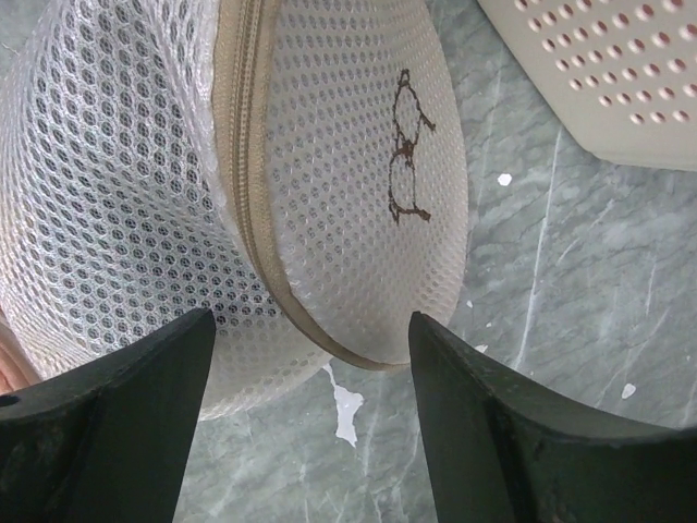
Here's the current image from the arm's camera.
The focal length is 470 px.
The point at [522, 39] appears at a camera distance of 0.205 m.
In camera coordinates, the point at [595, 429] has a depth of 0.062 m.
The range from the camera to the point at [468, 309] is 0.261 m.
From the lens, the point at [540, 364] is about 0.279 m away.
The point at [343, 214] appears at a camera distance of 0.131 m.
